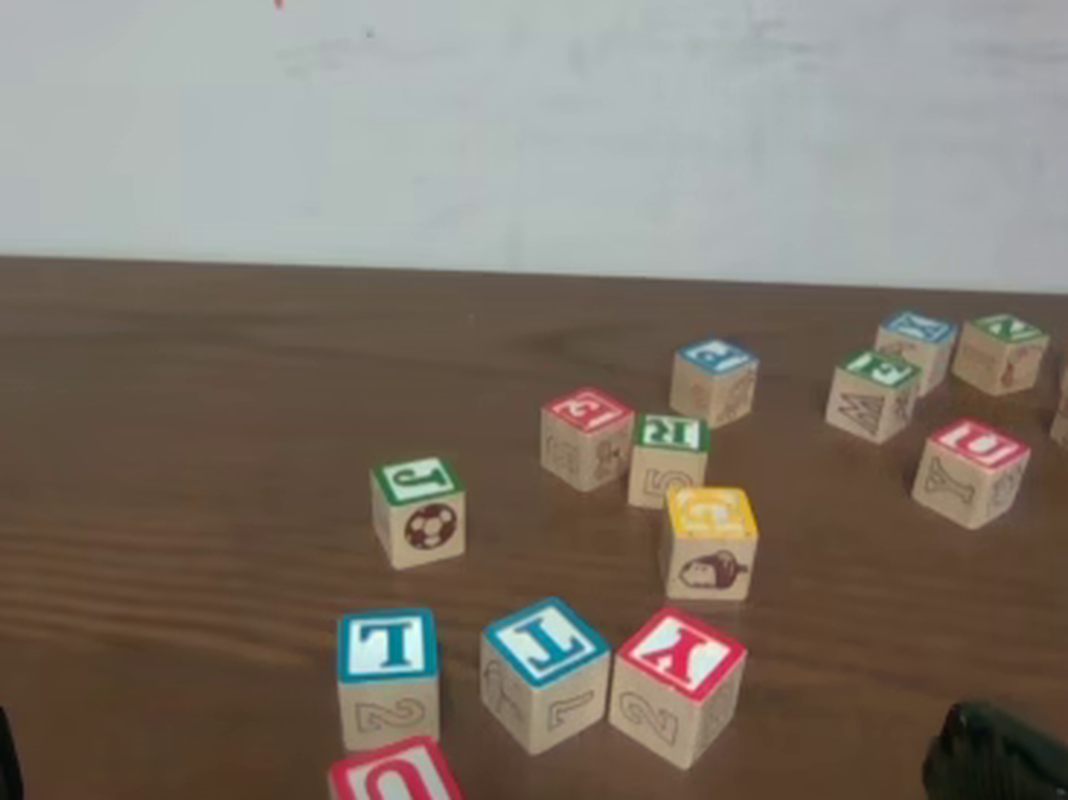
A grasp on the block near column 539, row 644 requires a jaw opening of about 4 cm.
